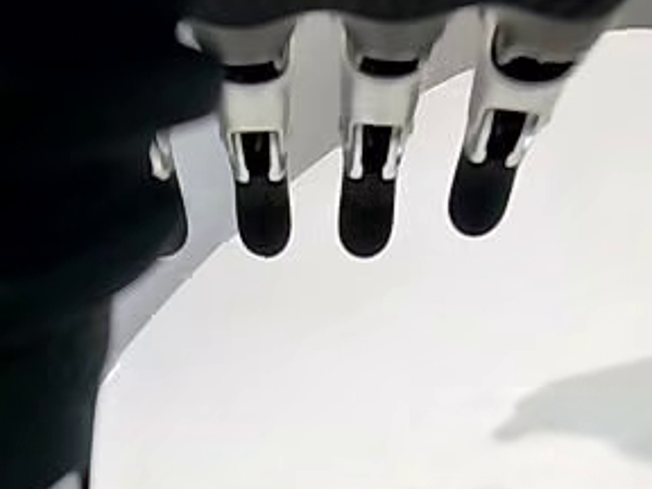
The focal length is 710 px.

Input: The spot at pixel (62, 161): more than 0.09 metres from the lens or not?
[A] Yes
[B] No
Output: B
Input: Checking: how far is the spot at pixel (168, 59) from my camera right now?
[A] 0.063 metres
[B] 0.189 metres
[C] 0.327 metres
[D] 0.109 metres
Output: A
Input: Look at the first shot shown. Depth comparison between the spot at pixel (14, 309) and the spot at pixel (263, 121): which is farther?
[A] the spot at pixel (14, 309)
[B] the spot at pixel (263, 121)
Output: B
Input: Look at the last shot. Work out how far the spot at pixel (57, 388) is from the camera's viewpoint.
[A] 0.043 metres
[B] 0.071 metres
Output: B
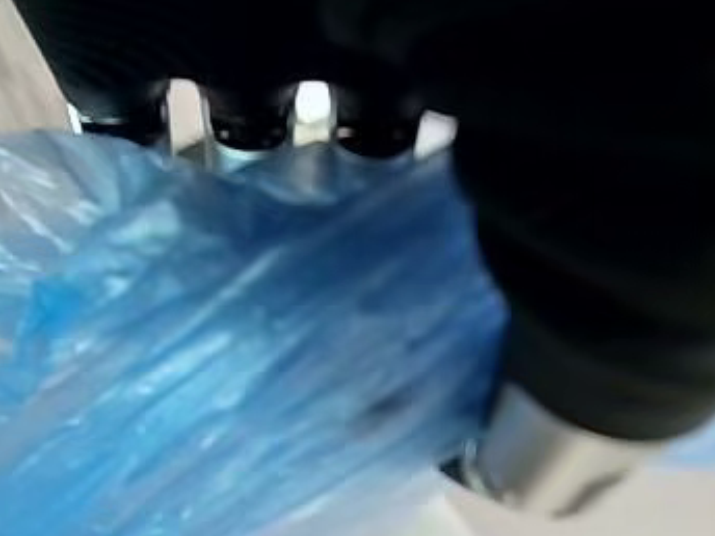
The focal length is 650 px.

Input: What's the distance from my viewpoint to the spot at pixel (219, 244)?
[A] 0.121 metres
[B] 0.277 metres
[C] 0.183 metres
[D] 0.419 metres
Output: A
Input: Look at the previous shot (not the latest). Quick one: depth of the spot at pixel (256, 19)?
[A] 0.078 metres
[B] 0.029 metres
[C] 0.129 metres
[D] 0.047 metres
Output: A
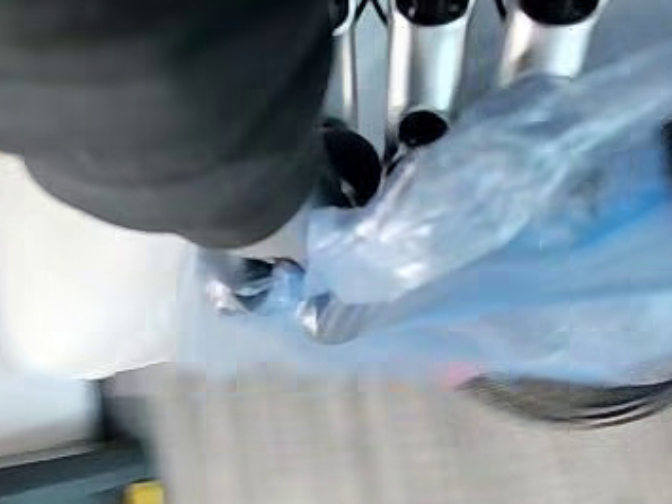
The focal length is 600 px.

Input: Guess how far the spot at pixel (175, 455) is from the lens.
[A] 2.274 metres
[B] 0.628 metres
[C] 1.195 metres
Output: C
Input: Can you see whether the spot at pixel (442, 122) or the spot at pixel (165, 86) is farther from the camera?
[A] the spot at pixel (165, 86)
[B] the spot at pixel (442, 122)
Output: B
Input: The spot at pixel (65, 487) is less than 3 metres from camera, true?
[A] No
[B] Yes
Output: B
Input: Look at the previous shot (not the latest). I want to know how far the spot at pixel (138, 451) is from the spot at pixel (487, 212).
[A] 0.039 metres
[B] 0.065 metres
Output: B
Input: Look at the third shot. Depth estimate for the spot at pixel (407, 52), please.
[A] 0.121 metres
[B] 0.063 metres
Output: A
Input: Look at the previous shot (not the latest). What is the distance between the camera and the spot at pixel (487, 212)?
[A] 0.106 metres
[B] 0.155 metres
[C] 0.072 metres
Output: C
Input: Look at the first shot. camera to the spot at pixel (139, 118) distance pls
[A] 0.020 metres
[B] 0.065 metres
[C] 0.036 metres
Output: B
